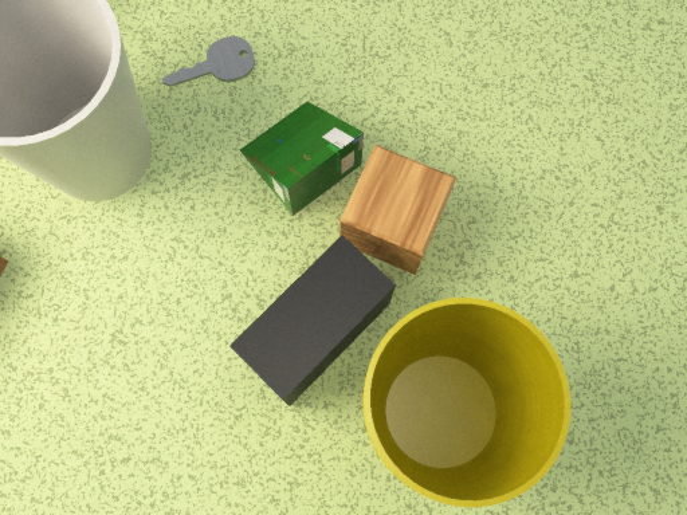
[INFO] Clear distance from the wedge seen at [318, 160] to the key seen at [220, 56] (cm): 2.9
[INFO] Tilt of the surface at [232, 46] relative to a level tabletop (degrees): 1
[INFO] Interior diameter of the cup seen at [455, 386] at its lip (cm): 6.8
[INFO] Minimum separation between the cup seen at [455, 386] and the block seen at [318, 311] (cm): 1.5
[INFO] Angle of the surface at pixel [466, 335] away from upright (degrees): 10
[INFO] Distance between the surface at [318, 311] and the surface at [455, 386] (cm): 7.6
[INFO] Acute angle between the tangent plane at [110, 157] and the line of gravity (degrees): 7
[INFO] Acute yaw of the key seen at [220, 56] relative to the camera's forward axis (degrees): 69
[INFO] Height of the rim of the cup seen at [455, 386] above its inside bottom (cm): 7.5
